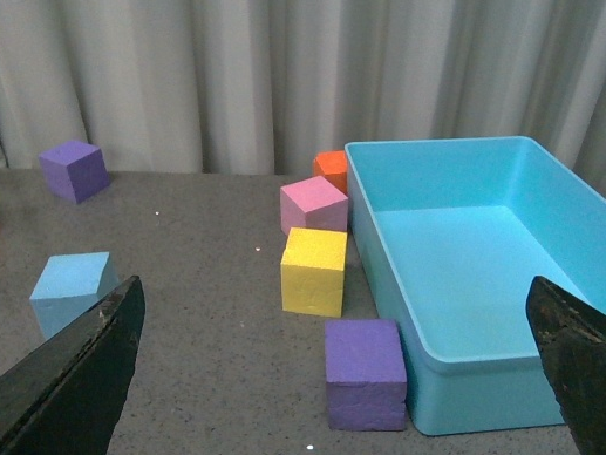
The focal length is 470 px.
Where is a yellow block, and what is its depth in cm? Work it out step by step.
Location: (314, 251)
Opposite edges: (309, 314), (315, 229)
Size in pixels = sqrt((315 - 309)^2 + (314 - 229)^2) = 85 px
Actual size: about 8.3 cm
Depth = focal length * actual size / size in pixels = 470 * 8.3 / 85 = 45.9 cm
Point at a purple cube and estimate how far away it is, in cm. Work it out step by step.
Location: (366, 377)
Opposite edges: (364, 320), (367, 429)
Size in pixels = sqrt((367 - 364)^2 + (429 - 320)^2) = 109 px
Actual size: about 8.0 cm
Depth = focal length * actual size / size in pixels = 470 * 8.0 / 109 = 34.5 cm
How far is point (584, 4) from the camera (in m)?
0.61
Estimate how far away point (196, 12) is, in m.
0.63
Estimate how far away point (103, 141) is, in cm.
72.5
